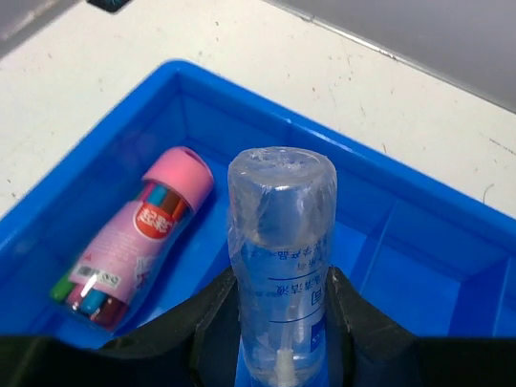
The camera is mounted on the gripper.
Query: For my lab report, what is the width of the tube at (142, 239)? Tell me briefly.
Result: I'd say 3.9 cm.
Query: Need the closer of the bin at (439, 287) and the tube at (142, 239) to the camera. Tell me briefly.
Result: The tube, I think.
